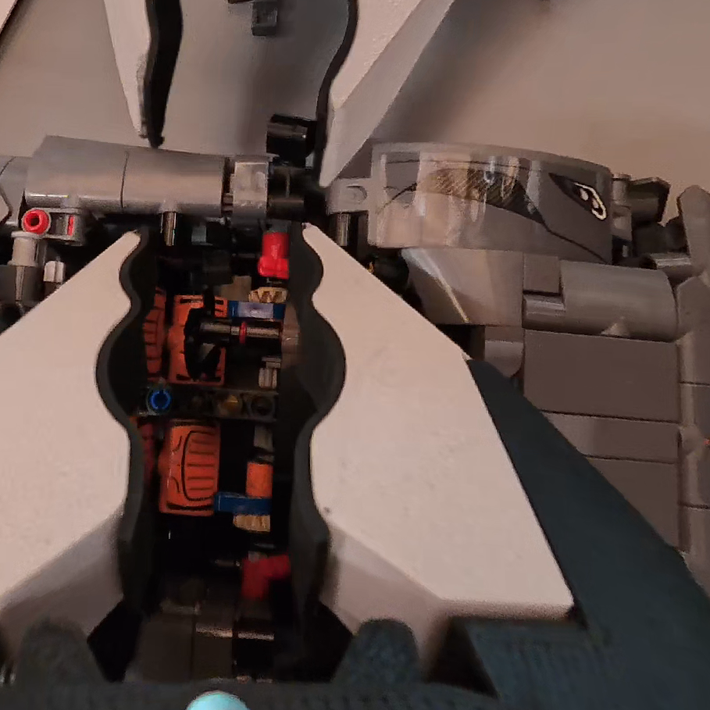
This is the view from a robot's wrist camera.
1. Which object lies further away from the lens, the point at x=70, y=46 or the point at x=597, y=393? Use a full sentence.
Depth comparison of the point at x=70, y=46 and the point at x=597, y=393: the farther is the point at x=70, y=46.
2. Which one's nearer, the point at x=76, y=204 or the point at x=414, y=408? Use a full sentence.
In the comparison between the point at x=76, y=204 and the point at x=414, y=408, the closer to the camera is the point at x=414, y=408.
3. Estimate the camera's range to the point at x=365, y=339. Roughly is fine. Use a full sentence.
The z-distance from the camera to the point at x=365, y=339 is 10 cm.
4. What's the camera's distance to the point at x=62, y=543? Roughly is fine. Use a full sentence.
Measured from the camera, the point at x=62, y=543 is 6 cm away.
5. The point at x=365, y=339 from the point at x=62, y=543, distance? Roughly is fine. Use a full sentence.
As the crow flies, the point at x=365, y=339 to the point at x=62, y=543 is 5 cm.
